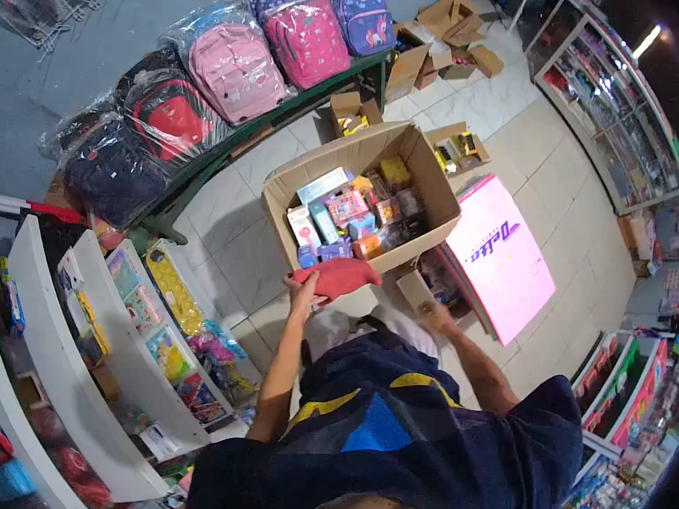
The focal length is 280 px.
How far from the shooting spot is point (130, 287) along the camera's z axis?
90.1 cm

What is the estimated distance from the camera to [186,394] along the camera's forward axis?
35.11 inches

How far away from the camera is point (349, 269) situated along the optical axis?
26.71 inches

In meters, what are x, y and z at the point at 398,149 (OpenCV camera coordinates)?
(0.203, -0.342, 0.847)

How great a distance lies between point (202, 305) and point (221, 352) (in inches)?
12.45

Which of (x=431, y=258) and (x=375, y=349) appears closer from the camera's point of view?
(x=375, y=349)

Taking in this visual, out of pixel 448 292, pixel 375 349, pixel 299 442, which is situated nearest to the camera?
pixel 299 442

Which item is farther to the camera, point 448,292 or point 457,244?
point 448,292

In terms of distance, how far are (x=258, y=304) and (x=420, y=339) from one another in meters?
1.031

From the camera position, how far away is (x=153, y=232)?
120.7 centimetres

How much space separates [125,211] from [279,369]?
89.5cm

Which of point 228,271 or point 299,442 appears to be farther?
point 228,271

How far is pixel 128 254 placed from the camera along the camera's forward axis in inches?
36.90

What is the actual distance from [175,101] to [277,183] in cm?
58.1

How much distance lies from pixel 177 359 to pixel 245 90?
3.510 ft

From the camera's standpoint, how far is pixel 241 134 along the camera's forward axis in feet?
3.404

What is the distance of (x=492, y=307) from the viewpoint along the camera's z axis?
95.1 centimetres

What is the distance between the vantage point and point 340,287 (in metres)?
0.671

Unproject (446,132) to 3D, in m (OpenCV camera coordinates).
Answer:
(0.627, -0.683, 1.373)

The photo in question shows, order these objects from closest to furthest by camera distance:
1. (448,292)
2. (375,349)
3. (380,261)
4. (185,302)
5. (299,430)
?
(299,430)
(375,349)
(380,261)
(185,302)
(448,292)

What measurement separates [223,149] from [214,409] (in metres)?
1.096

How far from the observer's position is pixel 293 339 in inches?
20.53

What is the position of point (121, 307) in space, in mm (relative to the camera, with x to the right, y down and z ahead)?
(-720, 182, 691)
